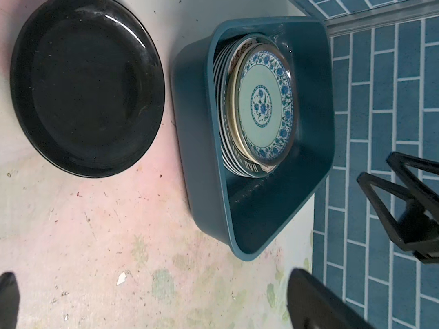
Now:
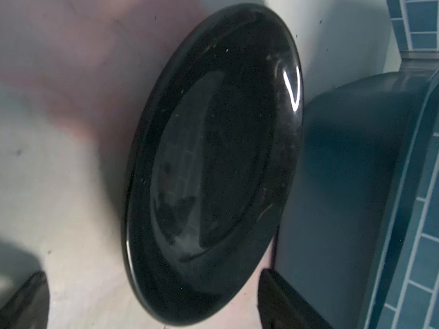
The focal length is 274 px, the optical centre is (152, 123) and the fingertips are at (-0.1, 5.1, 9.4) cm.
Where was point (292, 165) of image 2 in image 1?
[156, 79]
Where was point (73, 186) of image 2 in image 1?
out of view
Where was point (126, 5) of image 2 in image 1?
[5, 1]
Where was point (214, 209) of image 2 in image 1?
[101, 118]
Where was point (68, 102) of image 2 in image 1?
out of view
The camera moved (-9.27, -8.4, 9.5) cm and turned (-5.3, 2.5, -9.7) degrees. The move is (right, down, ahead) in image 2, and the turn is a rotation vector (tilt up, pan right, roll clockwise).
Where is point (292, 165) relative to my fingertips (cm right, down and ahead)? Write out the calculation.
Match in image 1: (156, 79)
Lens distortion: small
Without the rotation = (156, 79) rotated by (5.3, -2.5, 9.7) degrees = (154, 53)
Parallax in x = 154 - 292 = -138 px
Pixels from centre = 154 - 152 = 2 px
Depth = (focal length * move right - pixels from centre * move ahead) / parallax = (274 * (-9.27) - 2 * 9.5) / (-138) = (-2539.98 - 19) / (-138) = -2558.98 / (-138) = 18.5 cm
Right of the camera ≈ 9.5 cm
Down from the camera ≈ 2.6 cm
Offset = (right, down, depth) - fingertips = (9.5, 2.6, 18.5) - (-0.1, 5.1, 9.4) = (9.6, -2.5, 9.1) cm
Between the fingers? no
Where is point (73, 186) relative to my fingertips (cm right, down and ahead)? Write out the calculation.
Match in image 1: out of view, so can't triangulate
Depth by eye ≈ 9.8 cm
Right of the camera ≈ -2.8 cm
Down from the camera ≈ 2.1 cm
Offset = (right, down, depth) - fingertips = (-2.8, 2.1, 9.8) - (-0.1, 5.1, 9.4) = (-2.7, -3.0, 0.4) cm
Between the fingers? no
